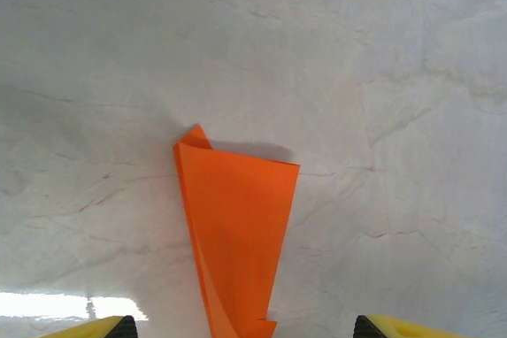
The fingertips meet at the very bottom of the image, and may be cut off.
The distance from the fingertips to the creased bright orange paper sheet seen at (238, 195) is 10.7 cm.
